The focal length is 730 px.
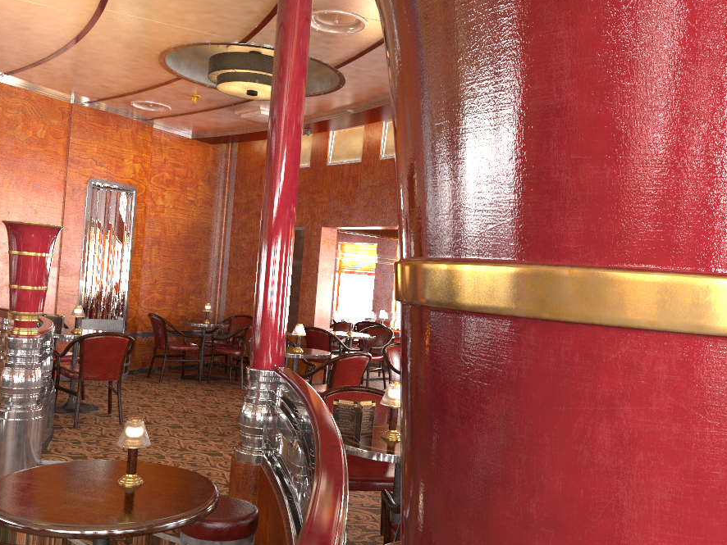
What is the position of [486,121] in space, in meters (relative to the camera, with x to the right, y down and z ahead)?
(0.05, -0.06, 0.30)

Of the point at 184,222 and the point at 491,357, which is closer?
the point at 491,357

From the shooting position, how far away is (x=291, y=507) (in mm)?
3247

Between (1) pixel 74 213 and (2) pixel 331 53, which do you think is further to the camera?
(1) pixel 74 213

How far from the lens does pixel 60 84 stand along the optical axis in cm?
755

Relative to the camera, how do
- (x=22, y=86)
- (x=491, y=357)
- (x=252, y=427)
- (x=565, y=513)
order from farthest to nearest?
(x=22, y=86), (x=252, y=427), (x=491, y=357), (x=565, y=513)

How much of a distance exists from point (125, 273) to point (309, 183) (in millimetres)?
2577

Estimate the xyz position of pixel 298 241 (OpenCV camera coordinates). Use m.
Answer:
(-0.87, -0.41, 9.65)

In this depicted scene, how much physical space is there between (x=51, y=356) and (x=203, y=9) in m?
2.90

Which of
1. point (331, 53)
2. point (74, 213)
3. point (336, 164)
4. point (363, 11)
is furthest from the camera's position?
point (336, 164)

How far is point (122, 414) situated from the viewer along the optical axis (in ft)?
20.6

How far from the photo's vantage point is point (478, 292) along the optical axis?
0.98 feet

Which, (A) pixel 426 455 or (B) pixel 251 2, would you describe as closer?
(A) pixel 426 455

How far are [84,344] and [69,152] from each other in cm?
309

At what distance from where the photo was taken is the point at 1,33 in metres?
5.96

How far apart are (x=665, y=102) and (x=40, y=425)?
17.4 ft

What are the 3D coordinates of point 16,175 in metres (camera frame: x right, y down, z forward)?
(-3.68, -1.02, 7.67)

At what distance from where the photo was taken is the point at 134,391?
26.1ft

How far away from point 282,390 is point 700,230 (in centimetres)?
380

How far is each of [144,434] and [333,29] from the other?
353 cm

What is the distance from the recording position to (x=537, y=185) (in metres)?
0.28

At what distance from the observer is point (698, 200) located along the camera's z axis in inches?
10.0

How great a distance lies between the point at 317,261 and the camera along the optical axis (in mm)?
9300
